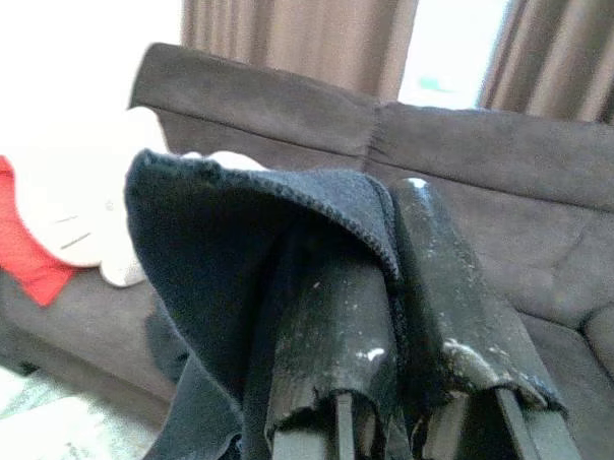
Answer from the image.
<question>How far into the scene is the dark navy cloth at column 226, row 266, counting from the camera?</question>
<answer>3 inches</answer>
<question>How far into the scene is the surface at column 106, row 253, counting from the camera?
A) 22 inches B) 36 inches</question>
<answer>B</answer>
<question>How far into the scene is the surface at column 608, row 150, counting from the camera?
A) 40 inches B) 23 inches C) 71 inches</question>
<answer>A</answer>
